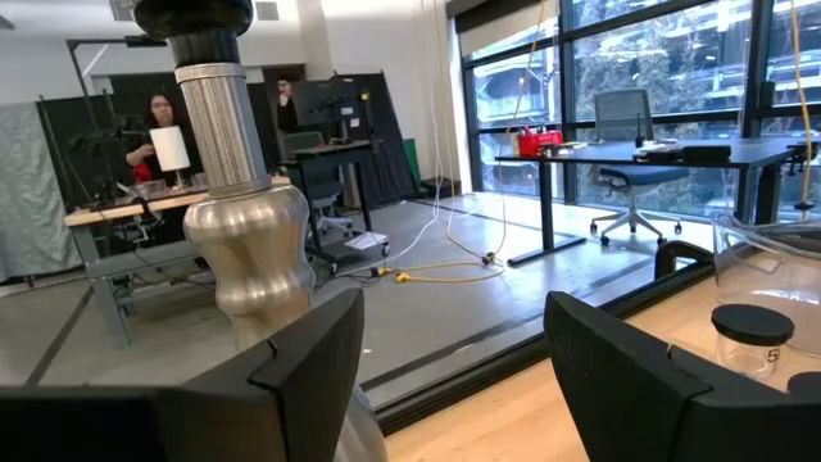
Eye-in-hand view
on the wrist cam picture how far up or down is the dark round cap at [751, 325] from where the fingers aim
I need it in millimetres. 103 down
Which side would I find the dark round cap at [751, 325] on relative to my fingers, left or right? right
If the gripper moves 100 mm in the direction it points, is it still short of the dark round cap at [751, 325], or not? yes
